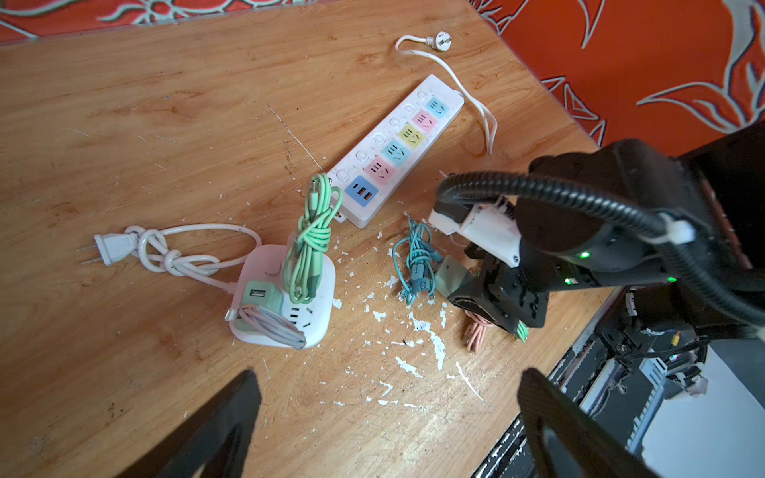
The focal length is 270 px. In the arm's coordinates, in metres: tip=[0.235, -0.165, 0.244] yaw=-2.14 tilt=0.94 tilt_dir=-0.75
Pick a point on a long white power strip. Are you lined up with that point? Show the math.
Long white power strip: at (378, 163)
Spot straight below the gripper: (335, 374)
Gap right in the picture ≈ 0.037 m
Gap up in the picture ≈ 0.250 m
Picture right, in the arm's axes = (cos(yaw), sin(yaw)) = (cos(-2.14), sin(-2.14)) = (-0.539, -0.842)
Picture up, in the arm's axes = (-sin(yaw), cos(yaw)) = (0.842, -0.539)
Move = gap right × picture right + gap up × picture up = 0.037 × (-0.539, -0.842) + 0.250 × (0.842, -0.539) = (0.191, -0.166) m
Target = tip + move = (0.235, -0.165) + (0.191, -0.166) = (0.426, -0.331) m
Distance to move = √(0.191² + (-0.166)²) = 0.253 m
Lined up (within 0.02 m)? 0.253 ≥ 0.02, so no
